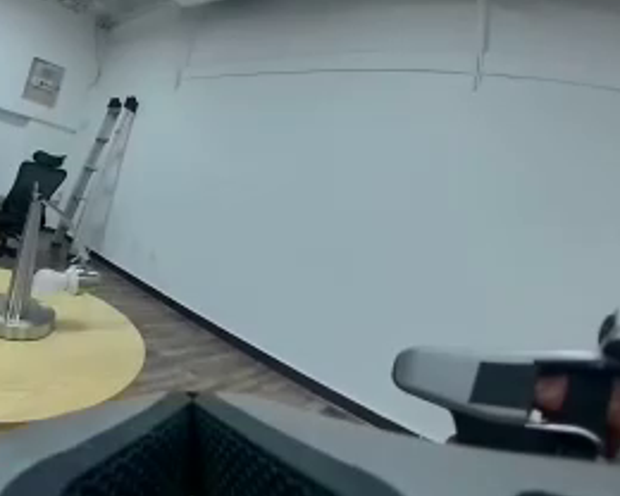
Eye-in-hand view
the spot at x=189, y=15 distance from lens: 329 centimetres.
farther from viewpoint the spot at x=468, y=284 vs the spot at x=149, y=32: The spot at x=149, y=32.
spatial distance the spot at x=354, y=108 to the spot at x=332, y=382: 187 centimetres.
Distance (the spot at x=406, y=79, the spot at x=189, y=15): 254 centimetres.
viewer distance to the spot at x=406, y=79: 235 centimetres.
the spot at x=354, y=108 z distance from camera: 250 centimetres.
